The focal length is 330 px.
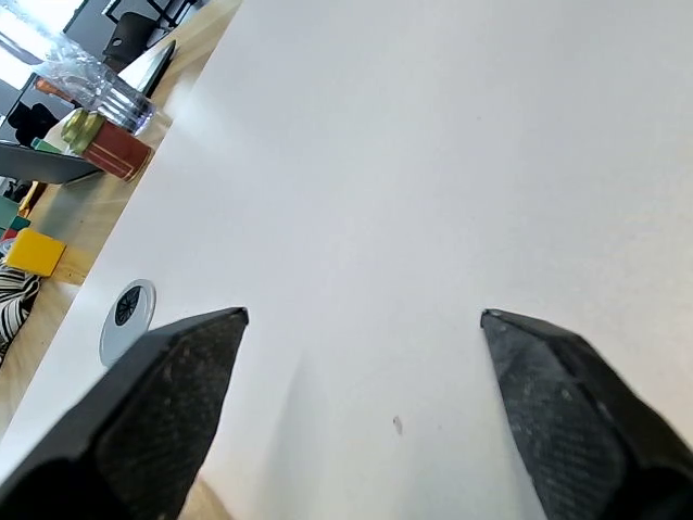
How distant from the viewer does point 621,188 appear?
101 mm

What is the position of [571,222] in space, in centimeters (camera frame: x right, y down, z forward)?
(7.2, -1.2, 10.4)

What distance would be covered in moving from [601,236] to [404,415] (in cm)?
8.2

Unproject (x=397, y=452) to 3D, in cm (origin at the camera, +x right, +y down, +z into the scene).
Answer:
(1.6, 6.1, 9.9)

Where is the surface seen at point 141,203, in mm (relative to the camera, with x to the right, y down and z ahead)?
(-199, -54, 333)

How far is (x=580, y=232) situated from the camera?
102 mm

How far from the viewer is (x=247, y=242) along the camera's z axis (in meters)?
0.196

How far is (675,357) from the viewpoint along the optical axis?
0.251 ft

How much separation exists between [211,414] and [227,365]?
1.4 centimetres

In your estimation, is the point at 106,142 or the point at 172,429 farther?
the point at 106,142

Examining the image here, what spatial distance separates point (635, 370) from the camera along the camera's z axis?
0.079 metres

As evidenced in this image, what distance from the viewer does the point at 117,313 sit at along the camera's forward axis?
0.760 ft

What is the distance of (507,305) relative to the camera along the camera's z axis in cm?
10.2

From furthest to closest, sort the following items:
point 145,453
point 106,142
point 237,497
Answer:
point 106,142, point 237,497, point 145,453

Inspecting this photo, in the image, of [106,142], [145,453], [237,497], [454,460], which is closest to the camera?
[145,453]

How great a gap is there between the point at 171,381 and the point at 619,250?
0.393ft

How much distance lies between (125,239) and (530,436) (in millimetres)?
351

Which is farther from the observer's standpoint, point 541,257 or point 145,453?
point 541,257

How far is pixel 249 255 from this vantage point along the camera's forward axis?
0.185 meters

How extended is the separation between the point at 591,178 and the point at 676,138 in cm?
2.5

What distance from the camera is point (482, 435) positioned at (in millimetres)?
89

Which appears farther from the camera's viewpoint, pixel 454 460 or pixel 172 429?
pixel 454 460

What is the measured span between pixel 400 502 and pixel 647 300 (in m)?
0.089
